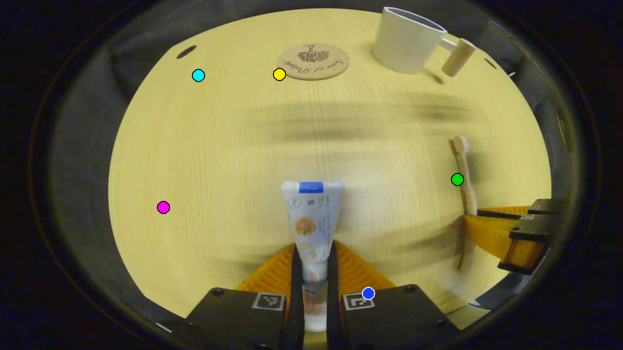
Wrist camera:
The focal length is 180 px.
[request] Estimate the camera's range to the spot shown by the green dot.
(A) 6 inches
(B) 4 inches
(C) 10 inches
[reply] A
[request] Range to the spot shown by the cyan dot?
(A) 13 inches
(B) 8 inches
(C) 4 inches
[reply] B
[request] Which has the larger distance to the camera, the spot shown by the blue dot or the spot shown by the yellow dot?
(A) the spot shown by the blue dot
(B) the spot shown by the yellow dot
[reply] B
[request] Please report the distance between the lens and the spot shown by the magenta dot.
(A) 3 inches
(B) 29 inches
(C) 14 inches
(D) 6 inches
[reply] D
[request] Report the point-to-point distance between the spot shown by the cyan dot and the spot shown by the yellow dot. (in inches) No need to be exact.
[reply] 6 inches
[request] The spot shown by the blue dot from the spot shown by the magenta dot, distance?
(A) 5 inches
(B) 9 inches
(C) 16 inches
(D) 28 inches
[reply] B
